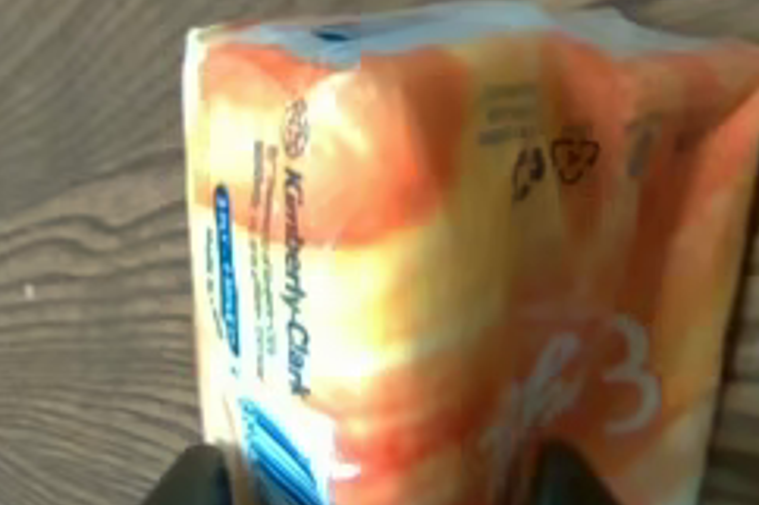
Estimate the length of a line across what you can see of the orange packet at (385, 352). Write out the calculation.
Real size: about 5.1 cm
Edge pixels: (199, 355), (722, 347)
Size in the image = sqrt((722 - 199)^2 + (355 - 347)^2) = 523 px
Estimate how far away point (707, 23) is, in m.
0.105
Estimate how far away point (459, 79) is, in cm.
7.4
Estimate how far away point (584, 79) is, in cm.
8.3
